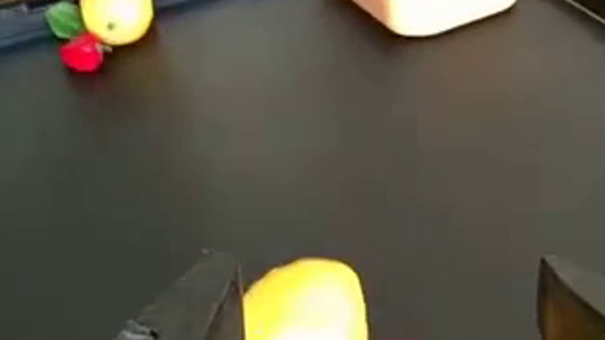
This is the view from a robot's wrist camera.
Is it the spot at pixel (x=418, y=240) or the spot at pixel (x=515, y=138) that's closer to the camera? spot at pixel (x=418, y=240)
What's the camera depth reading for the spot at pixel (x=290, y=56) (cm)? 49.4
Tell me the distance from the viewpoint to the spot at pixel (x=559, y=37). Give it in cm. 46.2
